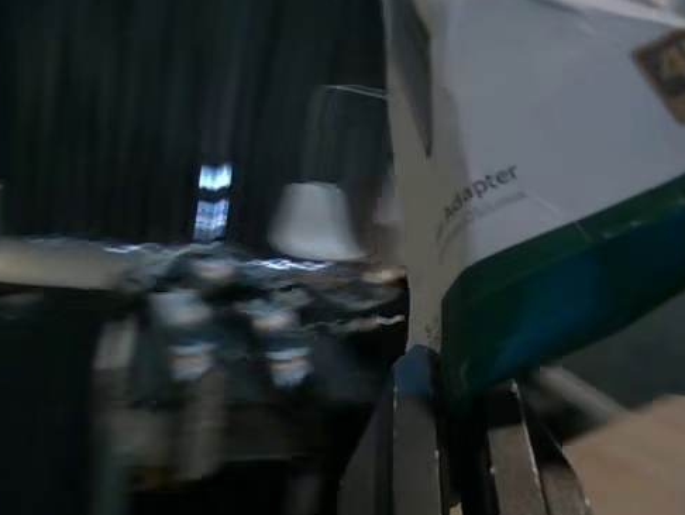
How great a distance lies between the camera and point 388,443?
7.2cm

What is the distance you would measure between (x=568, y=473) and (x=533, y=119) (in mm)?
56

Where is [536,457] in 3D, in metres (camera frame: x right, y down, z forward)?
(0.025, 0.025, 0.070)

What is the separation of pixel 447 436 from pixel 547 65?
0.065 meters

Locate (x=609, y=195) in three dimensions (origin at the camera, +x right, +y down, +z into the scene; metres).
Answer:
(0.036, -0.008, 0.075)

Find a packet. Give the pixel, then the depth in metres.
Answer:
(594,160), 0.081 metres

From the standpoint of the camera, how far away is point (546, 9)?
0.348 ft

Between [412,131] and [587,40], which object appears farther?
[412,131]

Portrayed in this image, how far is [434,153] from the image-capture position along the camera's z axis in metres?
0.114

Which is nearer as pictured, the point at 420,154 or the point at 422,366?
the point at 422,366

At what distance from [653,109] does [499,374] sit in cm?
4.4

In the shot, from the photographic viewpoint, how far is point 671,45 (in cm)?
8.4

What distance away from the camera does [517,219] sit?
0.082m

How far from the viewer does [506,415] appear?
0.073 metres

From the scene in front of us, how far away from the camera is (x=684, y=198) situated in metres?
0.069

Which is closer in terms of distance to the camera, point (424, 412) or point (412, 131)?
point (424, 412)

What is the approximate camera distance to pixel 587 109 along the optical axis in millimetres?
88

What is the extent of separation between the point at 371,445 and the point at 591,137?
5.5cm
